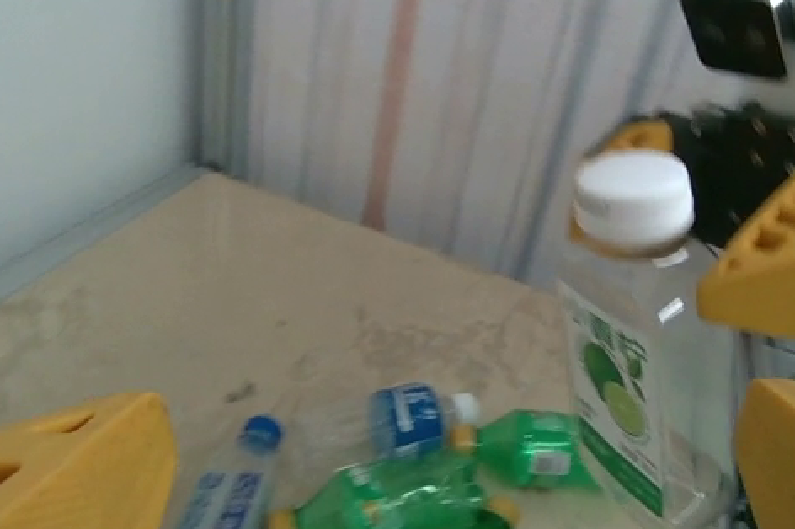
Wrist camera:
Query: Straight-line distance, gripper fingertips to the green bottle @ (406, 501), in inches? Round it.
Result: 17 in
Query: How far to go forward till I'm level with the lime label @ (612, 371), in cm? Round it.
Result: 13 cm
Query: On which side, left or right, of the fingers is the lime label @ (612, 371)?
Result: right
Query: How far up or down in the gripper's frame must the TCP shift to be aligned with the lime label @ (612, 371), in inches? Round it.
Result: down: 4 in
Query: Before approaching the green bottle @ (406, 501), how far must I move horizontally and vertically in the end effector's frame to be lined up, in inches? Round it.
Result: left: 1 in and down: 14 in
